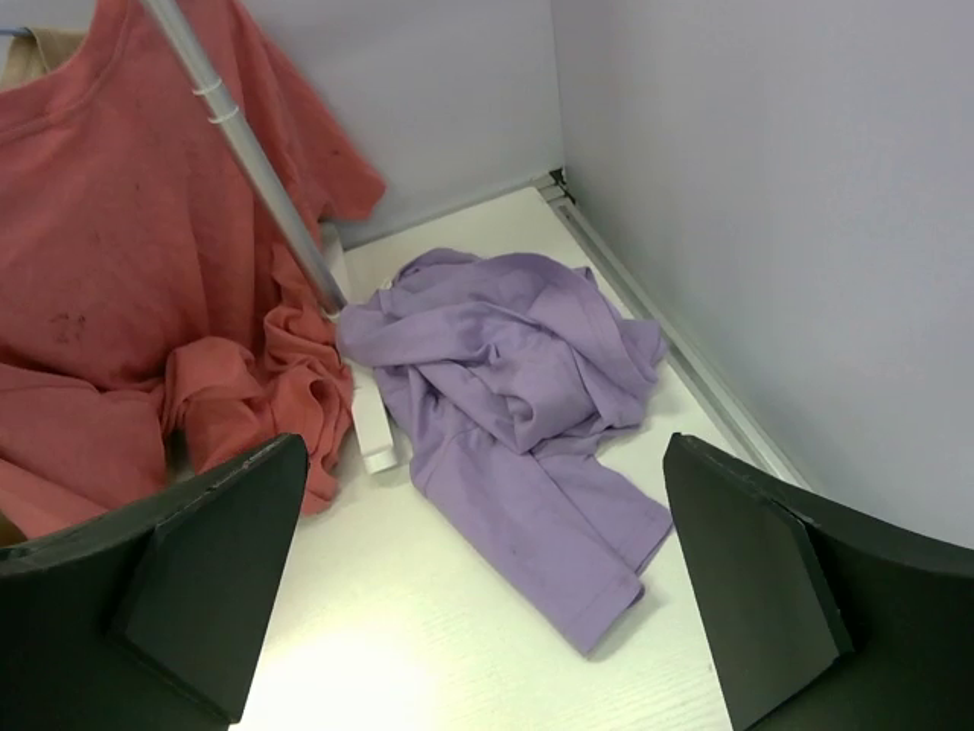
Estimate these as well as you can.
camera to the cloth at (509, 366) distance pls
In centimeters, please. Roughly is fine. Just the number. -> 51
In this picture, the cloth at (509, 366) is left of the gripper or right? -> right
